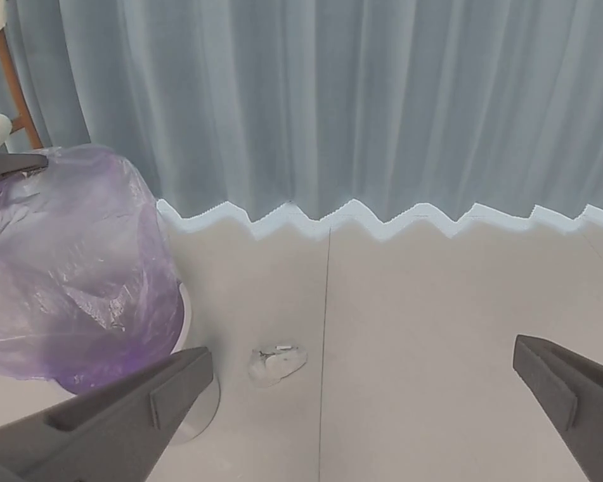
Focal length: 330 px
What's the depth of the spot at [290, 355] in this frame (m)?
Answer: Approximately 0.57 m
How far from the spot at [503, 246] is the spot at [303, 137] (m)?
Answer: Approximately 0.57 m
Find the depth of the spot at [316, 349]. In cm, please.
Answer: Approximately 61 cm
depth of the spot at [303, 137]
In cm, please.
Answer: Approximately 75 cm
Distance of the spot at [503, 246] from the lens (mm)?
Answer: Approximately 731 mm
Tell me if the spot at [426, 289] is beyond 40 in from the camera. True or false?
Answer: False
